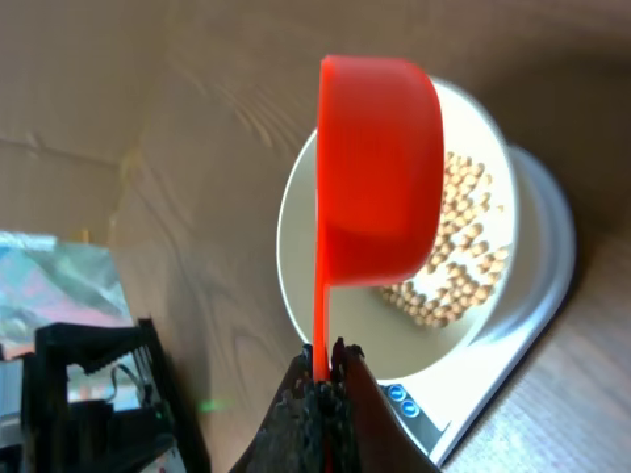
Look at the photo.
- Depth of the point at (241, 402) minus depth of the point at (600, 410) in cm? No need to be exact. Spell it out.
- Twenty-seven centimetres.
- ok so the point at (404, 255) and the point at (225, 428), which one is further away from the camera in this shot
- The point at (225, 428).
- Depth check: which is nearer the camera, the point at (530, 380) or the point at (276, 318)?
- The point at (530, 380).
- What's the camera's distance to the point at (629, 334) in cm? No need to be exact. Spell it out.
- Twenty-three centimetres.
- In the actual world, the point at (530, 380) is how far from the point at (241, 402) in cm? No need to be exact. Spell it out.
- Thirty-four centimetres.
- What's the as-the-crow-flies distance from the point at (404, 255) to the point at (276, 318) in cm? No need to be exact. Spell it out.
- Thirty-eight centimetres.
